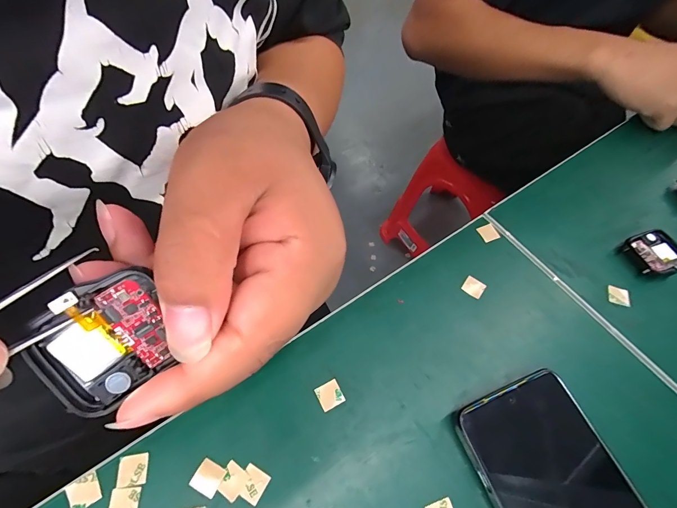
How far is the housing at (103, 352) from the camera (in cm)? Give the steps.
Edge pixels: (27, 364), (150, 270)
Actual size ≈ 5.0 cm
Size in pixels = √((150 − 27)² + (364 − 270)²) = 155 px
Focal length ≈ 350 px
Depth = focal length × actual size / size in pixels = 350 × 5.0 / 155 = 11.3 cm
